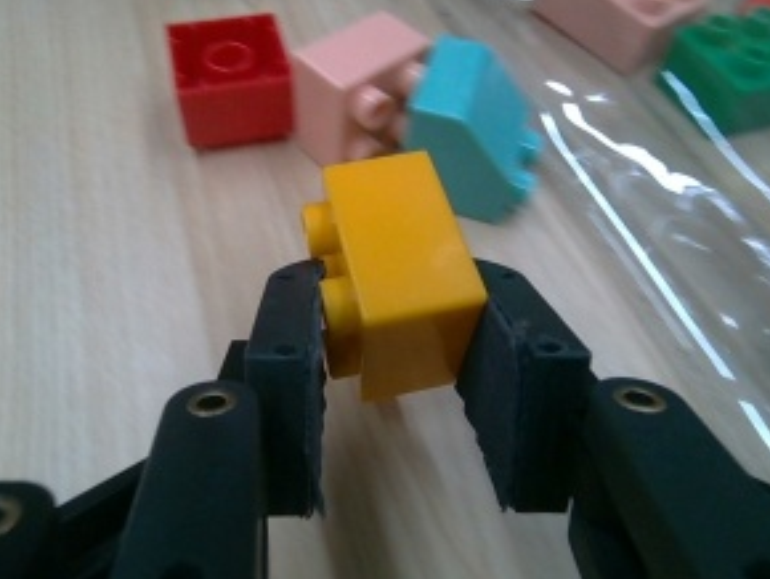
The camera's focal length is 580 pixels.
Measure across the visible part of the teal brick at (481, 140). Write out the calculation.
True span ≈ 4.1 cm
Edges: (425, 69), (527, 198)
Span in pixels = √((527 − 425)² + (198 − 69)²) = 164 px
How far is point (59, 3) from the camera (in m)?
0.208
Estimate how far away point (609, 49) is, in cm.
19.1
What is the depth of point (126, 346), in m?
0.131
